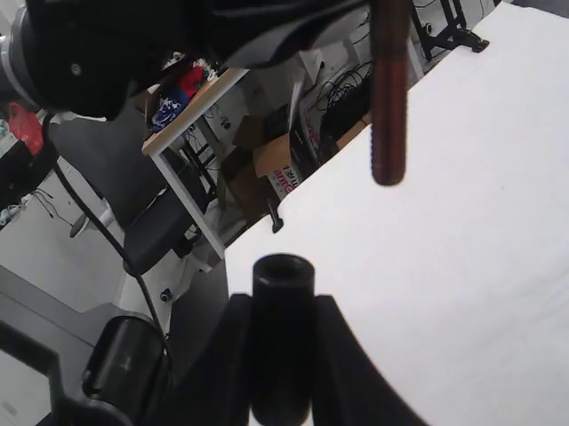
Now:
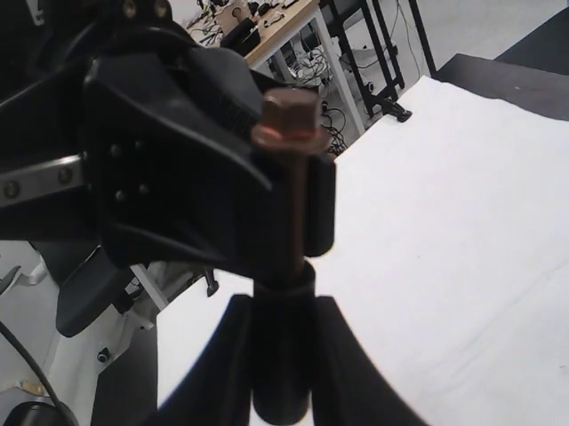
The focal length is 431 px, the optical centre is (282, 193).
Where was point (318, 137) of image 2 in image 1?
moved
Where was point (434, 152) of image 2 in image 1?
[516, 81]
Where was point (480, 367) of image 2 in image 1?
out of view
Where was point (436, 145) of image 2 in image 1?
[519, 75]
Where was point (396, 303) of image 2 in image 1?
[475, 235]
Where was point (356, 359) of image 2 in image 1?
on the gripper
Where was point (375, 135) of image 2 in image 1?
[445, 69]
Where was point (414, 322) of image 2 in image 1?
[496, 253]
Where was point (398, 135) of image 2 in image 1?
[473, 66]
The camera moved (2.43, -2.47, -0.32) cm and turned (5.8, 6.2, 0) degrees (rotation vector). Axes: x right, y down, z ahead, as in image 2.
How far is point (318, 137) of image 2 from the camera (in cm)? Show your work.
Same point in image 1: it moved, so can't triangulate
Depth by eye ≈ 8.8 cm
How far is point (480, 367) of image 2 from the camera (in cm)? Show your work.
Same point in image 1: out of view, so can't triangulate
Depth by eye ≈ 32.1 cm
